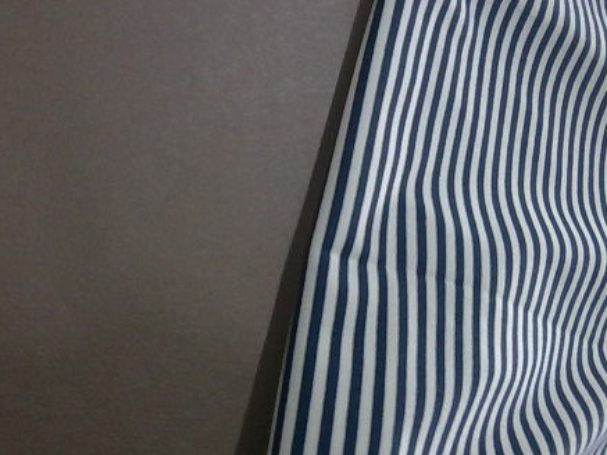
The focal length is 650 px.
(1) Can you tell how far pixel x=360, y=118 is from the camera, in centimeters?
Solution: About 19.2 cm.
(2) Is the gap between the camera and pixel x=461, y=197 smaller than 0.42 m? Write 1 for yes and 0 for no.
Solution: 1
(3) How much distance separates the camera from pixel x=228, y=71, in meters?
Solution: About 0.176 m.
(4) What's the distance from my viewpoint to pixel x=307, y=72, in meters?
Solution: About 0.189 m.
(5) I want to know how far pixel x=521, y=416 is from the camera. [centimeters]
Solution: About 19.9 cm.
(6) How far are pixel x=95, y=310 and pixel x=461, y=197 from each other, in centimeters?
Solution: About 11.5 cm.
